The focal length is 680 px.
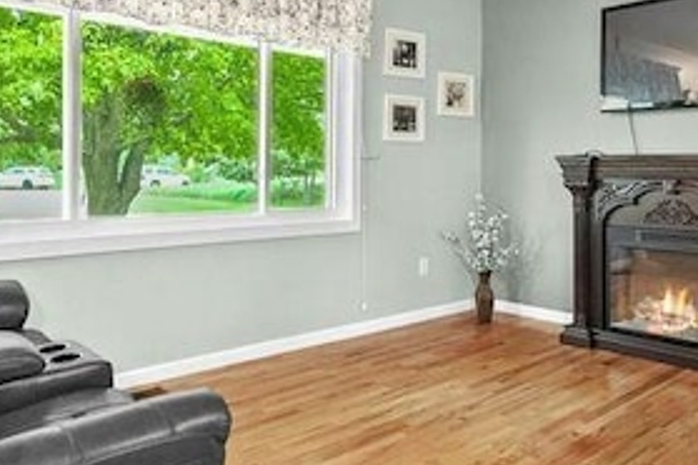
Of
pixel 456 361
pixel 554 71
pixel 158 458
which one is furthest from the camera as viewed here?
pixel 554 71

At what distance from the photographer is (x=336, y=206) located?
4425 millimetres

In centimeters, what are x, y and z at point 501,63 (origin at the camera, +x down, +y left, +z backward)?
(-130, -117, -501)

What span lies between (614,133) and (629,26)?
2.29ft

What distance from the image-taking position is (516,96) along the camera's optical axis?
492cm

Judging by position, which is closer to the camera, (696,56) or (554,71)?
(696,56)

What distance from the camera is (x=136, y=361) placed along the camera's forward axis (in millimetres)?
3574

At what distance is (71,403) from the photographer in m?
2.02

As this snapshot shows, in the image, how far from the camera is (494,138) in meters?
5.12

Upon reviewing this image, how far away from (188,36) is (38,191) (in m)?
1.12

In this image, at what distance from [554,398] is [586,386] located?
0.29 m

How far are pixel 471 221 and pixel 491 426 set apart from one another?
2.35 metres

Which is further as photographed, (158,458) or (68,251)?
(68,251)

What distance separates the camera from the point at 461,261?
5.13 m

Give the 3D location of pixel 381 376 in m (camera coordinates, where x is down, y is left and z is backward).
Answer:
(0.74, -0.18, -3.66)

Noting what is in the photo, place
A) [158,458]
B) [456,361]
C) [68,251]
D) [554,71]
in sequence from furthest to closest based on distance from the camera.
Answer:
[554,71] > [456,361] > [68,251] > [158,458]

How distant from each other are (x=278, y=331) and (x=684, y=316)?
7.86 ft

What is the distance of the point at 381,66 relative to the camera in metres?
4.48

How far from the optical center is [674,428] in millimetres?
2908

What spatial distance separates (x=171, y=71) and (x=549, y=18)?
2.68m

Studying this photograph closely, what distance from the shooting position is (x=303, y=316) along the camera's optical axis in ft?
13.9

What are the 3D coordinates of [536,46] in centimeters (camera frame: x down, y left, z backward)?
(-136, -137, -476)

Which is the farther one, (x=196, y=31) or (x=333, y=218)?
(x=333, y=218)
